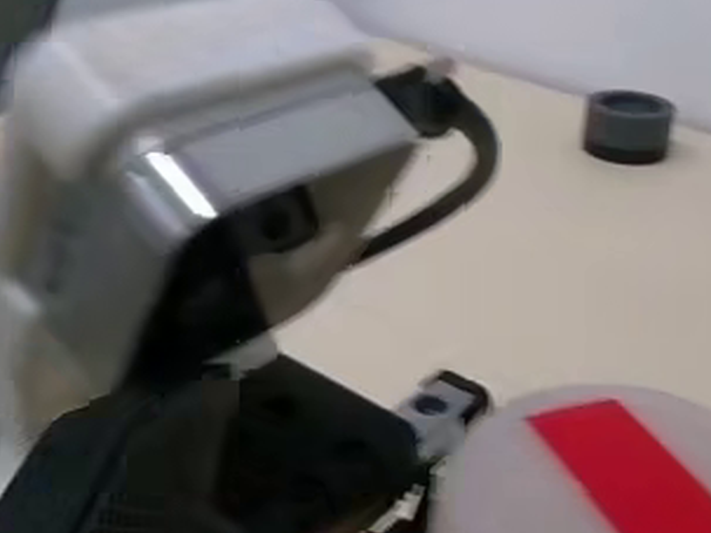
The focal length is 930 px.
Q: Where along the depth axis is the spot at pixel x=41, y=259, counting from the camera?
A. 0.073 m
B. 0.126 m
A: B. 0.126 m
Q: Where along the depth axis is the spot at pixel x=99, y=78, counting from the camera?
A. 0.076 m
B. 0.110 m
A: B. 0.110 m
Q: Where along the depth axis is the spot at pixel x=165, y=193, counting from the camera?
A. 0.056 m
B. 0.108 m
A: B. 0.108 m
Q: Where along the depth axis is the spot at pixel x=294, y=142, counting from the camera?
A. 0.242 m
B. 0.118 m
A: B. 0.118 m
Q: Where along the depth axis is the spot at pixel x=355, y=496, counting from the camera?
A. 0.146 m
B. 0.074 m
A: A. 0.146 m
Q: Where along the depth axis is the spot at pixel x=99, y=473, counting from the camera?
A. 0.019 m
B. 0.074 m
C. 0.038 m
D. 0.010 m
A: B. 0.074 m
